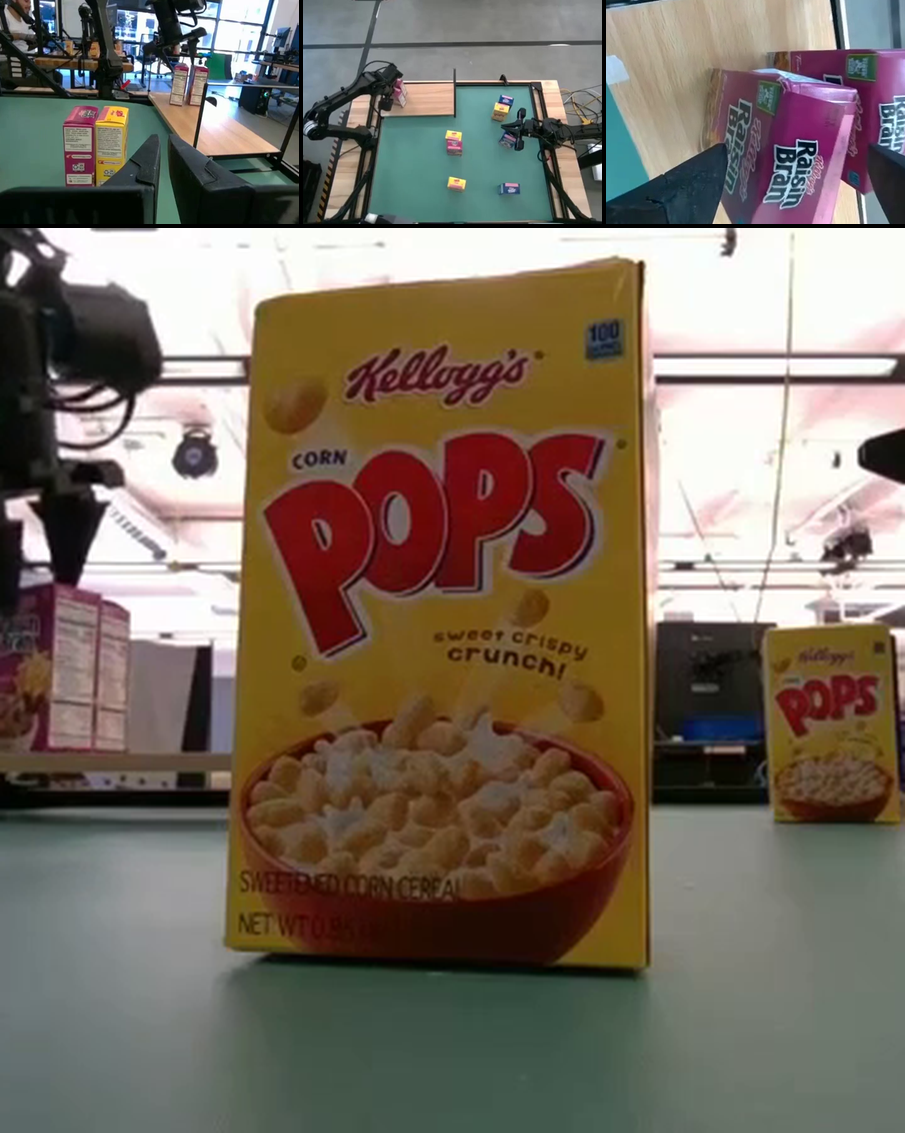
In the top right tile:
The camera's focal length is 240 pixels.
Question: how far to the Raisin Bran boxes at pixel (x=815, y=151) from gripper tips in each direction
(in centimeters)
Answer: right by 0.6 centimetres, then up by 0.6 centimetres, then back by 0.9 centimetres

